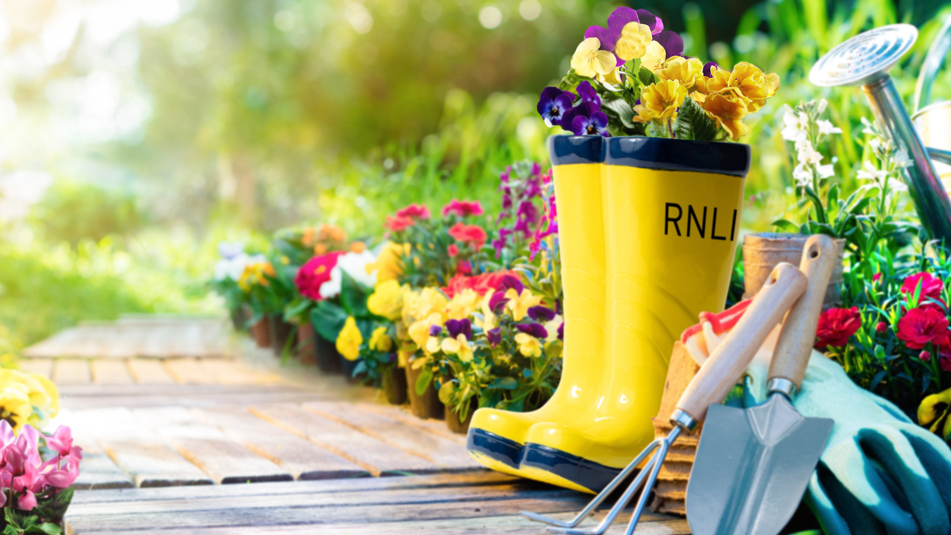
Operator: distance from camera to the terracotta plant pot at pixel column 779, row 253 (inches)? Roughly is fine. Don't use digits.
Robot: Thirty-seven inches
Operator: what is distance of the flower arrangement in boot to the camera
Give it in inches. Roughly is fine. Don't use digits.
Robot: Thirty-three inches
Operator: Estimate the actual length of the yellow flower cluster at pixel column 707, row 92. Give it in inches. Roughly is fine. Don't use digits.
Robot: Four inches
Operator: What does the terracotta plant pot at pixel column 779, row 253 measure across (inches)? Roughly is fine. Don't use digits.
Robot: Three inches
